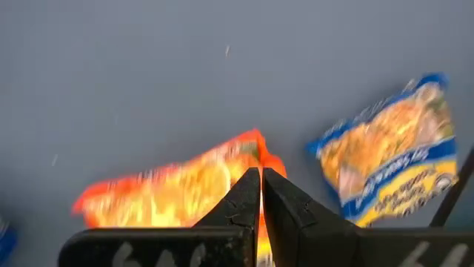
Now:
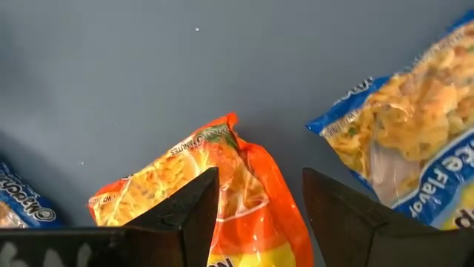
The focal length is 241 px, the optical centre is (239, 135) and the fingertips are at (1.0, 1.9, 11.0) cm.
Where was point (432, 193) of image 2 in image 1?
[367, 193]
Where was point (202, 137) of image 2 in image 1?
[235, 148]
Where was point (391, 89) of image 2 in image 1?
[359, 131]
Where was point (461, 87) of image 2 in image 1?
[391, 137]
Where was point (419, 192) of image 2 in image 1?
[362, 192]
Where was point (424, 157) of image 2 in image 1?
[367, 173]
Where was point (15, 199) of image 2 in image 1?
out of view
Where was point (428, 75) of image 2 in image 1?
[378, 127]
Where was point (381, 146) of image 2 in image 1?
[348, 165]
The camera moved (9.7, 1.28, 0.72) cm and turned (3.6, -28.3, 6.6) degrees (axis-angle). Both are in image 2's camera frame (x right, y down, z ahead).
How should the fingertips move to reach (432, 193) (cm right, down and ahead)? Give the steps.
Same point in image 1: (367, 193)
Lens distortion: small
Corrected for the turn = (367, 193) rotated by (-3.6, 28.3, -6.6) degrees = (621, 216)
Parallax in x = 621 - 432 = 189 px
Pixels from centre = 621 - 239 = 382 px
Depth = (focal length * move right - pixels from centre * move ahead) / parallax = (241 * 9.7 - 382 * 0.72) / 189 = (2337.7 - 275.04) / 189 = 2062.66 / 189 = 10.9 cm
Right of the camera: about 8.9 cm
Down from the camera: about 2.6 cm
From the fingertips = (right, down, depth) - fingertips = (8.9, 2.6, 10.9) - (1.0, 1.9, 11.0) = (7.9, 0.7, -0.1) cm
Is that point where the fingertips would close? no
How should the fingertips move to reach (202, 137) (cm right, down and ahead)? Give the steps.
Same point in image 1: (235, 148)
Lens distortion: small
Corrected for the turn = (235, 148) rotated by (-3.6, 28.3, -6.6) degrees = (367, 159)
Parallax in x = 367 - 202 = 165 px
Pixels from centre = 367 - 239 = 128 px
Depth = (focal length * move right - pixels from centre * move ahead) / parallax = (241 * 9.7 - 128 * 0.72) / 165 = (2337.7 - 92.16) / 165 = 2245.54 / 165 = 13.6 cm
Right of the camera = (x - centre x) * depth / focal length = (202 - 239) * 13.6 / 241 = -2.1 cm
Down from the camera = (y - centre y) * depth / focal length = (137 - 135) * 13.6 / 241 = 0.1 cm
From the fingertips = (right, down, depth) - fingertips = (-2.1, 0.1, 13.6) - (1.0, 1.9, 11.0) = (-3.1, -1.8, 2.6) cm
Is that point where the fingertips would close? no
